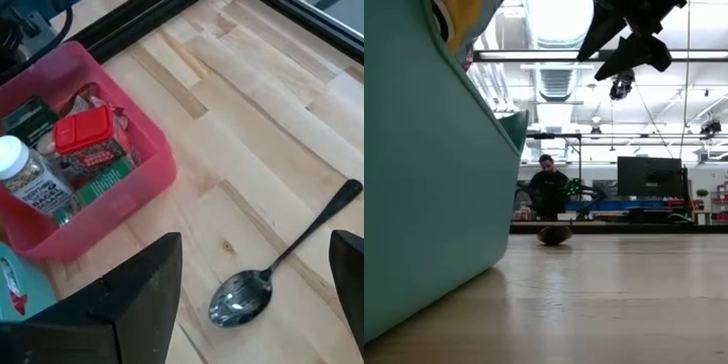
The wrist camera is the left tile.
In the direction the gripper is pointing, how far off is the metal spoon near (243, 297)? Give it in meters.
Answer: Around 0.175 m.
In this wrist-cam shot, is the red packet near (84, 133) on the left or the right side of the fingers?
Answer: Left.
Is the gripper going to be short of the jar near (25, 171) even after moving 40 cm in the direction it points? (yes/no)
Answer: No.
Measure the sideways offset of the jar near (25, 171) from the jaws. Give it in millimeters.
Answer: Left: 217 mm.
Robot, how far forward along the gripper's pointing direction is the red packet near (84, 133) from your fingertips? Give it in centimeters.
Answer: Around 27.0 cm.
